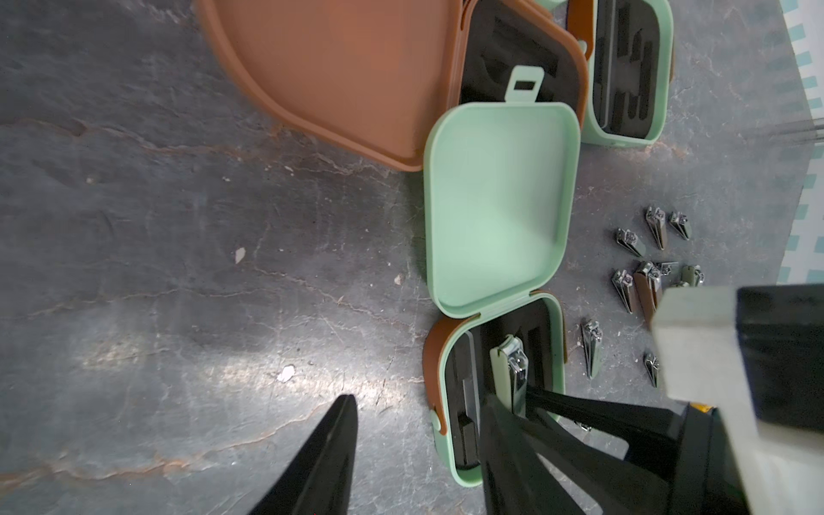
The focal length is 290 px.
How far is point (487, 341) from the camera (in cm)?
18.8
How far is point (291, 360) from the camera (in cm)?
14.4
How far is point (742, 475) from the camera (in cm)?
9.0
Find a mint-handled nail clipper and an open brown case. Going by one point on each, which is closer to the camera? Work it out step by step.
Mint-handled nail clipper: at (513, 365), depth ≈ 17.3 cm
Open brown case: at (338, 76), depth ≈ 11.4 cm
Depths: 11.4 < 17.3
Closer to the camera: open brown case
